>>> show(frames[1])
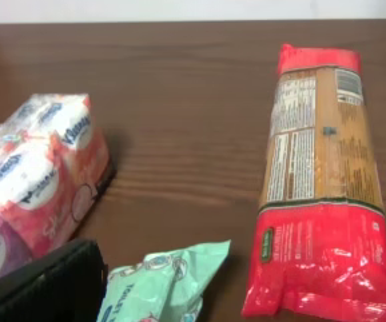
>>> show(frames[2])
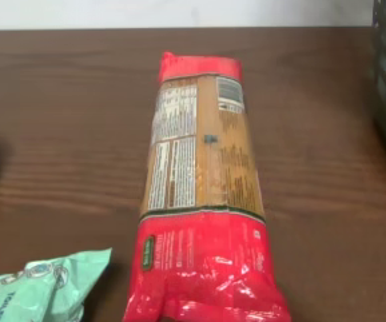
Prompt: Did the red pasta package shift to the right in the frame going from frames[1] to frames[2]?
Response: no

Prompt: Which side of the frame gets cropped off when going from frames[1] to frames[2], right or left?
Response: left

